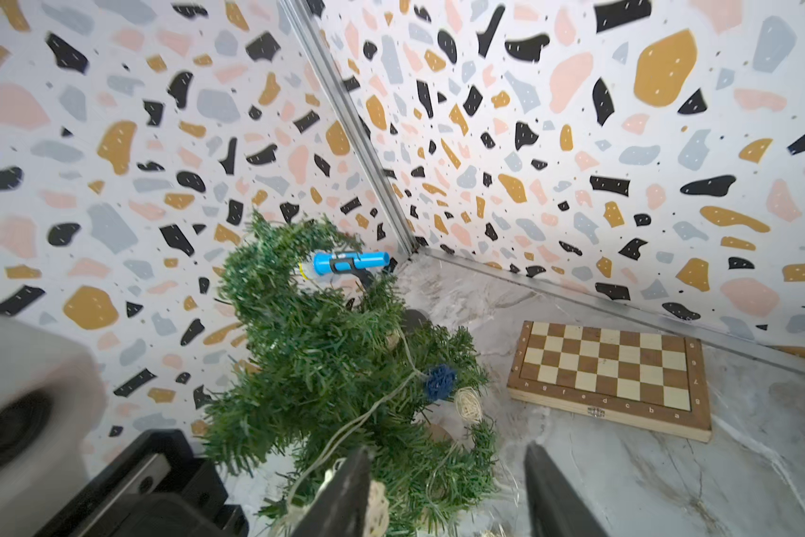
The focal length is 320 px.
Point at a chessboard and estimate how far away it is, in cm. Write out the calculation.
Location: (629, 377)
Edge pixels: (607, 419), (627, 331)
Size in the image = √((627 − 607)² + (419 − 331)²) = 90 px
Physical size ≈ 12.5 cm
Depth = focal length × physical size / size in the image = 320 × 12.5 / 90 = 44.4 cm
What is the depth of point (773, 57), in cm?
27.9
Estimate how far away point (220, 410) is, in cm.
22.6
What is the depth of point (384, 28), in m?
0.510
